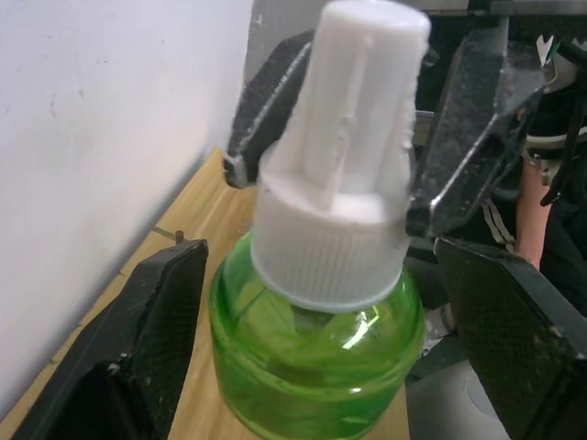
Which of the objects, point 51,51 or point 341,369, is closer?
point 341,369

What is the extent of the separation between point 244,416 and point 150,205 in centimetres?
40.1

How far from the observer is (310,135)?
0.198ft

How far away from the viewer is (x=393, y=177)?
0.197 ft

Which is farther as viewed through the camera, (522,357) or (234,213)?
(234,213)

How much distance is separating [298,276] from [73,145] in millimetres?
292

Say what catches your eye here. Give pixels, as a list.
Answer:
- green bottle [316,358]

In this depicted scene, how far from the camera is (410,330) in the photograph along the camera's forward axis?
0.081 m

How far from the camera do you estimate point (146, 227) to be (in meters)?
0.451

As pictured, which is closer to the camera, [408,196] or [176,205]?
[408,196]

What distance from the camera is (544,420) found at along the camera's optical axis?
6.1cm

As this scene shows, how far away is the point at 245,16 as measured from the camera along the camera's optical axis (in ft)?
2.024

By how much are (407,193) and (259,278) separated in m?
0.033

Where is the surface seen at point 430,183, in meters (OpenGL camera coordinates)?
(0.024, 0.006, -0.060)

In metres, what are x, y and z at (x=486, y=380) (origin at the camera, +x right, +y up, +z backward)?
(0.041, -0.034, -0.074)

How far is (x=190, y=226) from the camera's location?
42.8cm

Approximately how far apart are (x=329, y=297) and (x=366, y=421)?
4.0 cm

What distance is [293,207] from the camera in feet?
0.197
